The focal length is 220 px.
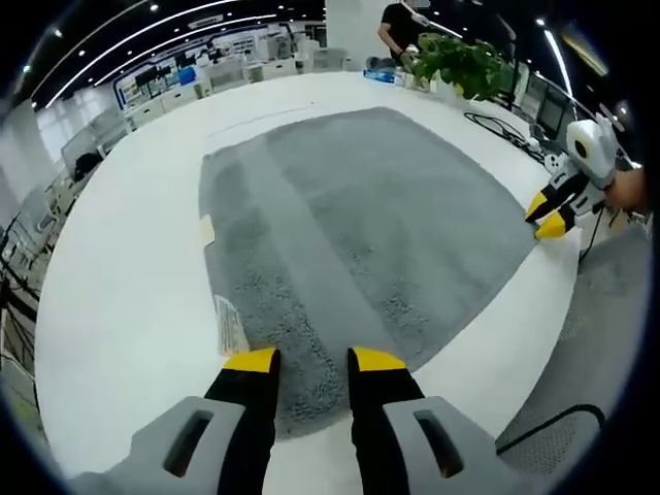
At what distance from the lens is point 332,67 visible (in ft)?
6.41

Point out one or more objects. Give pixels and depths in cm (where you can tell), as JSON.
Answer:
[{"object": "grey towel", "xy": [360, 222], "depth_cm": 18.9}, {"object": "potted plant", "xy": [459, 64]}, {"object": "white desk", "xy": [124, 278]}]

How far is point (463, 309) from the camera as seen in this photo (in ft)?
0.45

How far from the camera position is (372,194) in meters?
0.21

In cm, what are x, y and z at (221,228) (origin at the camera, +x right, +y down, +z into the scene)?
(-9.7, -2.2, 18.9)

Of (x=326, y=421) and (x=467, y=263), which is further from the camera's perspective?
(x=467, y=263)

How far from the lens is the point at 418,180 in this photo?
0.751ft

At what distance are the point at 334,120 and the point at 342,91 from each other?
29.2 centimetres

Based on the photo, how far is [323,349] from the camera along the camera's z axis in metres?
0.12

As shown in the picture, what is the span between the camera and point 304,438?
0.304 feet

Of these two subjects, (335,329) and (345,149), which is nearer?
(335,329)

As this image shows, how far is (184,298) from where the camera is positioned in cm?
14.7

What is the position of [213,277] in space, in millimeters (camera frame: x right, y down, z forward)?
(-88, 21, 158)

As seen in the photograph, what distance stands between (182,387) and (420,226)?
0.766ft

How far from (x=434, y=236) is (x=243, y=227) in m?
0.17

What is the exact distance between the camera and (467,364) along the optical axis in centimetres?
11.4

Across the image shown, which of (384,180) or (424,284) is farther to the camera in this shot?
(384,180)

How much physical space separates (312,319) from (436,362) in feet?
0.29
